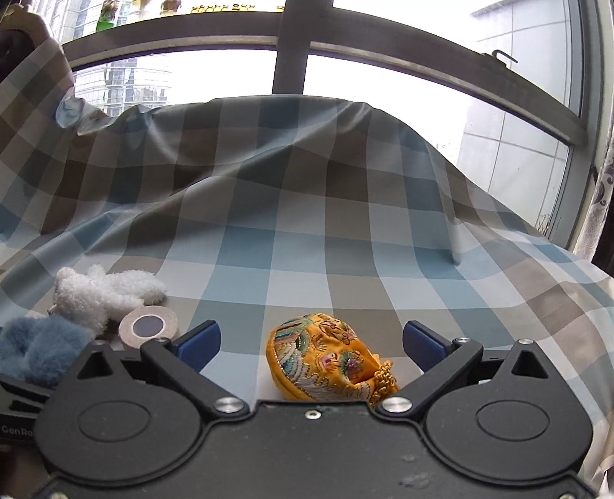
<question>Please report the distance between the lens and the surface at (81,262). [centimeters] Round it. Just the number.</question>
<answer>26</answer>
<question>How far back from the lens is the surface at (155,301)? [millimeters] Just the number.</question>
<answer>228</answer>
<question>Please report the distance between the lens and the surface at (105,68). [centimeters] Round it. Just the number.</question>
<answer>53</answer>
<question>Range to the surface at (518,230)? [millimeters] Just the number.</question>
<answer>456</answer>
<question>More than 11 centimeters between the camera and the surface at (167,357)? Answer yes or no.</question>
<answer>no</answer>
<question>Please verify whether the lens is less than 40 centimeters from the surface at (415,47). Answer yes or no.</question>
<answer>no</answer>
